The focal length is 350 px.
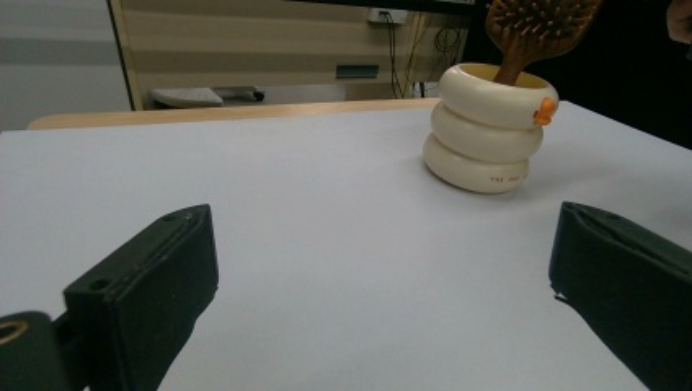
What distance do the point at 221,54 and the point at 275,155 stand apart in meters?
1.155

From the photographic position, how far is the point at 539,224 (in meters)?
0.297

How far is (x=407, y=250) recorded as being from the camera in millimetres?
249

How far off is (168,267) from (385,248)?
0.193 metres

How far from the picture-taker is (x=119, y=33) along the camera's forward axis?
112.6cm

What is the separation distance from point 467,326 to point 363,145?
232mm

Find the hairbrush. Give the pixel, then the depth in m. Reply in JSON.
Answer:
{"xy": [536, 25], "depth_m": 0.288}

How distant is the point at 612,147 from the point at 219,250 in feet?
1.705

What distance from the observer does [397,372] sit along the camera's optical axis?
172 mm

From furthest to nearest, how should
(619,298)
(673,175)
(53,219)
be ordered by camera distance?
(673,175) → (53,219) → (619,298)

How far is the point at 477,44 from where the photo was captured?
4.789 feet

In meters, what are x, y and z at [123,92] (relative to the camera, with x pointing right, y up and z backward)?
(-0.754, 0.351, -1.194)

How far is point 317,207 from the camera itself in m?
0.279

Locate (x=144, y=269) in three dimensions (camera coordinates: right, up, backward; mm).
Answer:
(-35, -13, -61)

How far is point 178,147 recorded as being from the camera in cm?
33.4

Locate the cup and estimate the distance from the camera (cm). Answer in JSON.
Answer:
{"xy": [488, 129], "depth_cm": 29.3}

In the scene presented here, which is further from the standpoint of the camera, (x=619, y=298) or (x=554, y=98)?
(x=554, y=98)

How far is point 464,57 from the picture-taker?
1.550m

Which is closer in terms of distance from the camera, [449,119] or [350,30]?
[449,119]
